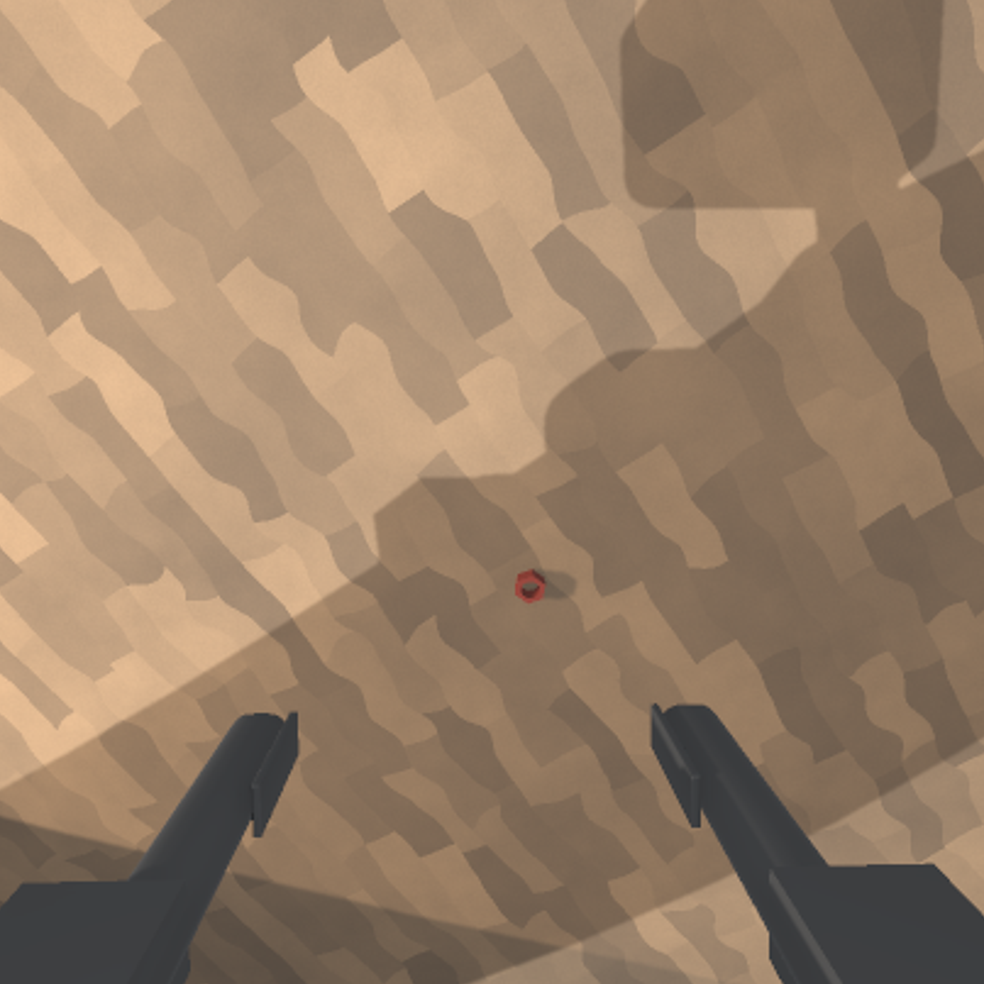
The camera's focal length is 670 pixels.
Q: To reach the nut, how far do I go left or right, up or down, forward or back (inches)?
A: 0.8 inches right, then 0.0 inches up, then 3.5 inches forward
Q: How far should you strafe to line up with the spot at pixel (496, 57) (inches)?
A: 0.3 inches right
Q: How far should the fingers shift up or down, in the wrist frame, to be in line with the spot at pixel (496, 57) (inches)?
A: 6.5 inches up
Q: What forward distance along the gripper's axis separates the fingertips from the spot at pixel (496, 57) (inches)?
A: 2.0 inches
